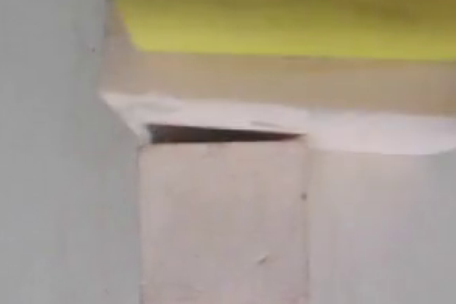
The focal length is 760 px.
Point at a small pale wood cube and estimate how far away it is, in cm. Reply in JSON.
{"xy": [221, 203], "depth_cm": 17.7}
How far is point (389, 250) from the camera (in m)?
0.21
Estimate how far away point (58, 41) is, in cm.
22.1
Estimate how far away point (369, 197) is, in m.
0.21
